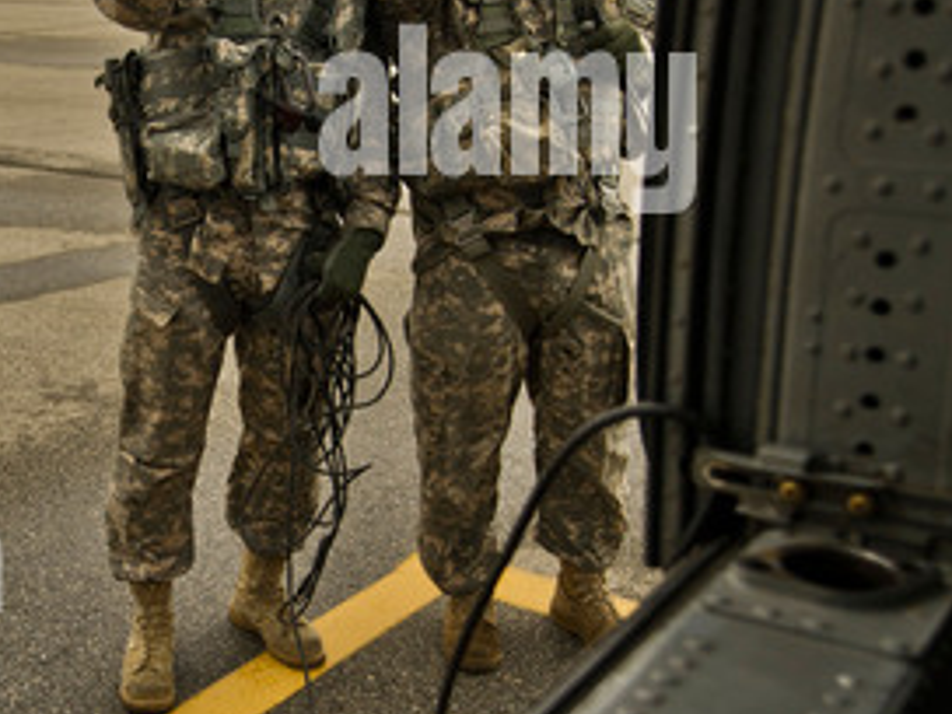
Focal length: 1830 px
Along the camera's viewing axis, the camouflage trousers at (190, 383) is 3.5 metres out.
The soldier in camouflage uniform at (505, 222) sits 3.6 metres from the camera.
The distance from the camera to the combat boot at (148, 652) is 3.5 metres.
